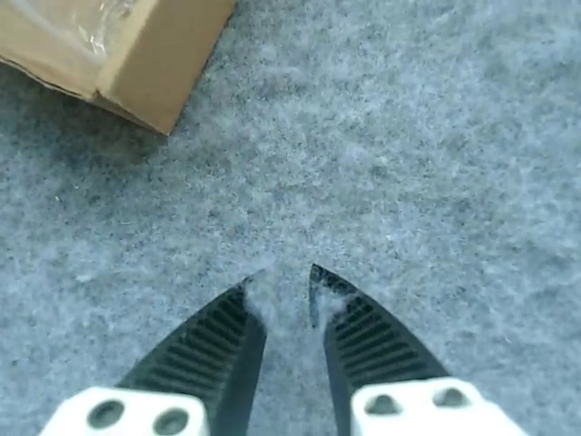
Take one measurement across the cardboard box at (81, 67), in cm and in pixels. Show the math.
Real size ≈ 5.6 cm
Edge pixels: (14, 67), (203, 67)
Size in the image = 203 − 14 = 189 px
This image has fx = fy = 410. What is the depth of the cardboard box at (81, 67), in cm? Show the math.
Distance = focal length × real size ÷ size in the image = 410 × 5.6 ÷ 189 = 12.1 cm
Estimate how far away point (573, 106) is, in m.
0.13
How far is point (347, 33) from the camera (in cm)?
13.8
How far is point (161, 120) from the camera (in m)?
0.14
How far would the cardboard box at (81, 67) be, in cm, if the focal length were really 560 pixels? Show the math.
Distance = focal length × real size ÷ size in the image = 560 × 5.6 ÷ 189 = 16.6 cm
